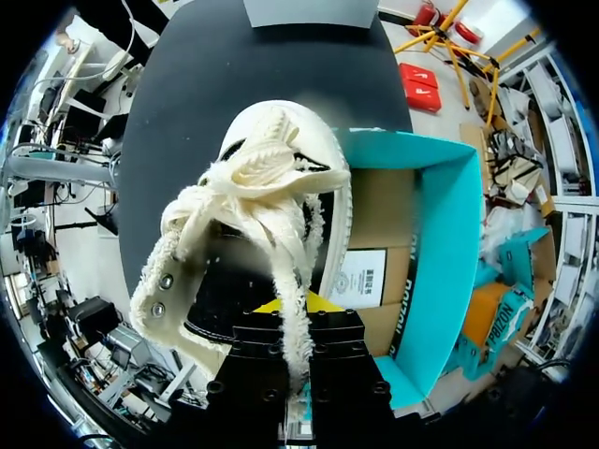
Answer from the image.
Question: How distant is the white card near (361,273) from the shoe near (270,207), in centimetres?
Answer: roughly 28.1 cm

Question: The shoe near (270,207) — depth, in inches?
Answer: roughly 3.6 in

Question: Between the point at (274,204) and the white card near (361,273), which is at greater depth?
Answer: the white card near (361,273)

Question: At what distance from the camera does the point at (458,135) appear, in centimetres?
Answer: roughly 98.2 cm

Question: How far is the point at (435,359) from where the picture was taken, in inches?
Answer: roughly 7.6 in

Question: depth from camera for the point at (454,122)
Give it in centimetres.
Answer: roughly 97.9 cm

